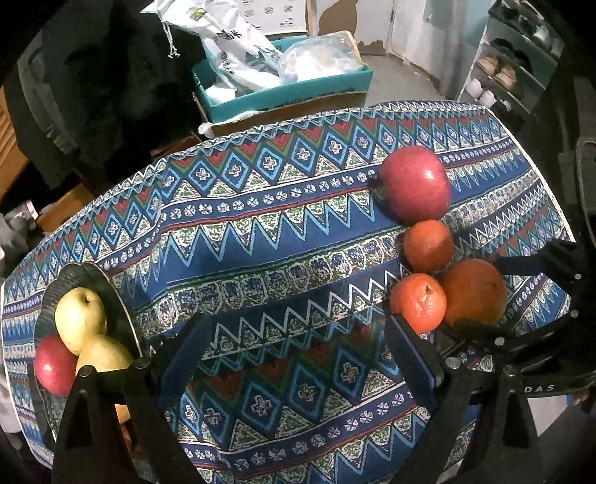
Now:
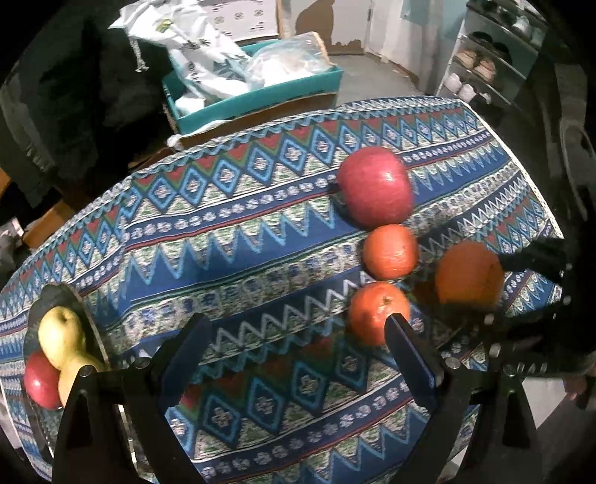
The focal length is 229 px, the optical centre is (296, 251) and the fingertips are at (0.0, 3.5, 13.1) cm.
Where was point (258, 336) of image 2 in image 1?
[302, 322]
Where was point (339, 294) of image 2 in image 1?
[380, 284]
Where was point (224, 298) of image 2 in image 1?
[269, 283]
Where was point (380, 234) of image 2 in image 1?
[422, 228]
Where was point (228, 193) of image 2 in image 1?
[271, 180]
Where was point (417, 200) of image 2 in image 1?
[451, 199]
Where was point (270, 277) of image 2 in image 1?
[315, 264]
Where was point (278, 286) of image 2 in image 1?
[323, 273]
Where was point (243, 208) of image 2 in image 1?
[287, 196]
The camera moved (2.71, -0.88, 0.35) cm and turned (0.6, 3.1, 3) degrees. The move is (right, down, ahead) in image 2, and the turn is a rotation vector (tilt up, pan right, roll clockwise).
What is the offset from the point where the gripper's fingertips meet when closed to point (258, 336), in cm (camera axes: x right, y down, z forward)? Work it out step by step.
Same point in image 1: (302, 322)
Lens distortion: too large to triangulate
Depth by eye ≈ 16.2 cm
Right of the camera ≈ -2.9 cm
Down from the camera ≈ 6.4 cm
From the fingertips = (right, down, depth) - fingertips = (-2.9, 6.4, 16.2) - (0.0, 3.5, 13.1) = (-2.9, 2.9, 3.1) cm
Between the fingers? no
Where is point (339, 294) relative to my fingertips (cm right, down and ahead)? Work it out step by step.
Same point in image 1: (380, 284)
Lens distortion: too large to triangulate
Depth by eye ≈ 18.4 cm
Right of the camera = (x - centre x) · depth / focal length = (339 - 296) · 18.4 / 229 = 3.5 cm
Down from the camera = (y - centre y) · depth / focal length = (294 - 251) · 18.4 / 229 = 3.5 cm
From the fingertips = (right, down, depth) - fingertips = (3.5, 3.5, 18.4) - (0.0, 3.5, 13.1) = (3.5, 0.0, 5.3) cm
Between the fingers? no
